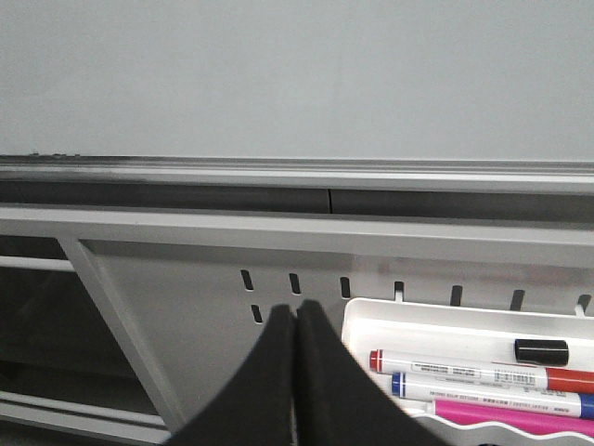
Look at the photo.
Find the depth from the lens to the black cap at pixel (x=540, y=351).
It's roughly 30.8 cm from the lens.

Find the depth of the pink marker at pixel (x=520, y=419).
It's roughly 27.7 cm from the lens.

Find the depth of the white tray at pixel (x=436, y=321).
It's roughly 33.3 cm from the lens.

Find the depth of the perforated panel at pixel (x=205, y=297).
It's roughly 39.0 cm from the lens.

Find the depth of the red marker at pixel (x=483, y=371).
It's roughly 30.2 cm from the lens.

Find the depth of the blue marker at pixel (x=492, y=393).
It's roughly 29.1 cm from the lens.

